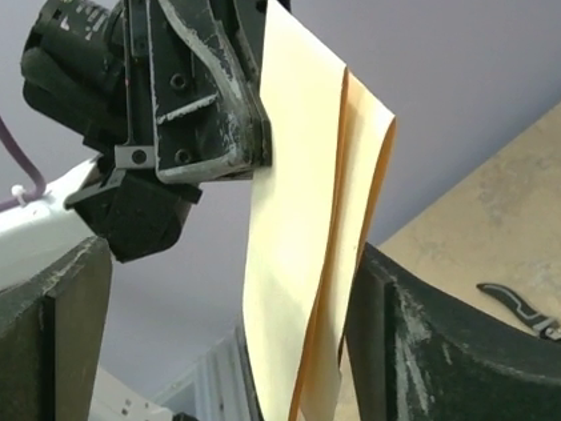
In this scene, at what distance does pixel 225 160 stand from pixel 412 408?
0.10 metres

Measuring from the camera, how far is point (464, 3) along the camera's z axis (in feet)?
2.52

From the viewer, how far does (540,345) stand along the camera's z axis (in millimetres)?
96

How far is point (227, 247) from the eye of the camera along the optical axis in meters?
0.86

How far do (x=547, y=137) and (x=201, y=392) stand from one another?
60.4cm

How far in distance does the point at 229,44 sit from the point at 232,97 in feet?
0.11

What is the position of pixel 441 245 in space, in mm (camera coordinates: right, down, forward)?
(206, 45, 769)

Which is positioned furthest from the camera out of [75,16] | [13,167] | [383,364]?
[13,167]

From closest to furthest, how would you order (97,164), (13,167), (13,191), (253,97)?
(253,97) < (97,164) < (13,191) < (13,167)

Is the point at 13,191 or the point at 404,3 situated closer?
the point at 13,191

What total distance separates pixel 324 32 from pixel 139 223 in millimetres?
488

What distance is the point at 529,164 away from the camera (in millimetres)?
764

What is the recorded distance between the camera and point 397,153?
0.84m

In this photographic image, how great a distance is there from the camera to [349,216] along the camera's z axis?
130 mm

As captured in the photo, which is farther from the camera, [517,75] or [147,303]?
[147,303]

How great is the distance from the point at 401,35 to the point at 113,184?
547mm

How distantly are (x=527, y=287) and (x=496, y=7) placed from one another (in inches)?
14.86

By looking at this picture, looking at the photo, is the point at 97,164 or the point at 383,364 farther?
the point at 97,164

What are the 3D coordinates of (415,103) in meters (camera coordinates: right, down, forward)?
(0.184, -0.149, 0.816)

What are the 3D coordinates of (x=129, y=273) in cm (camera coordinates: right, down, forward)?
(-22.7, 9.4, 85.5)

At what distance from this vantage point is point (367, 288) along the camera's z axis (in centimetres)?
13.6

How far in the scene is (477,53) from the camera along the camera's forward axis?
0.80 meters

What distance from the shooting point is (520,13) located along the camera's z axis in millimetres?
789
